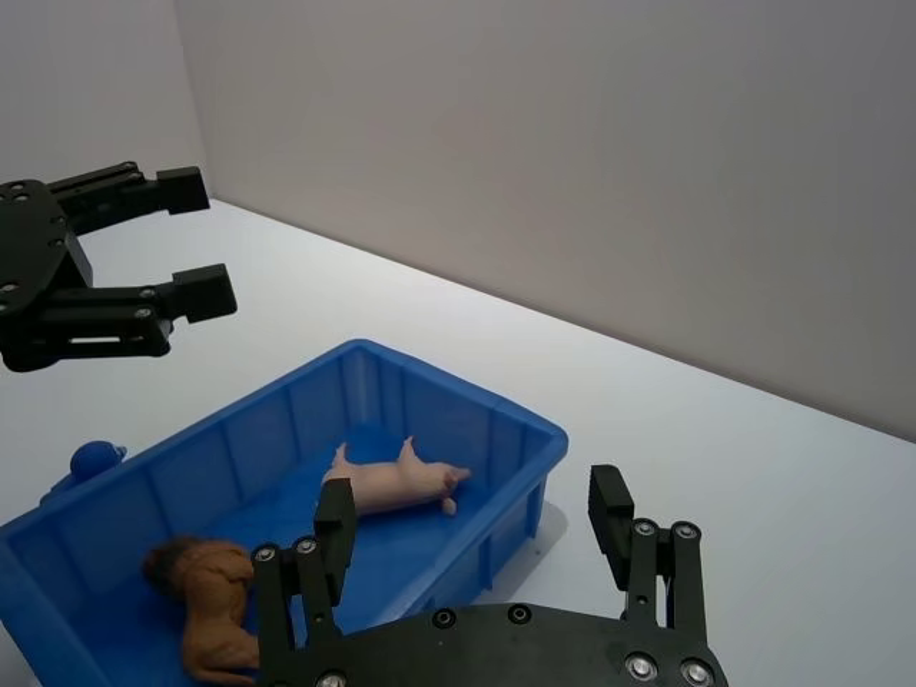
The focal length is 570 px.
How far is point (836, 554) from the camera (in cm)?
33.8
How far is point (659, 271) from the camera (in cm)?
50.2
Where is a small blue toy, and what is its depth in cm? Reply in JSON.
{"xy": [96, 457], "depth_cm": 34.8}
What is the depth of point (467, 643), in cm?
10.7
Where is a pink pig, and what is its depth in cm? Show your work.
Location: (405, 483)
Edge pixels: (325, 475), (470, 475)
Apparent size = 470 − 325 = 145 px
Real size ≈ 9.2 cm
Distance = focal length × real size ÷ apparent size = 570 × 9.2 ÷ 145 = 36.2 cm
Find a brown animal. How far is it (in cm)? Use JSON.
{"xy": [205, 573], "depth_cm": 28.6}
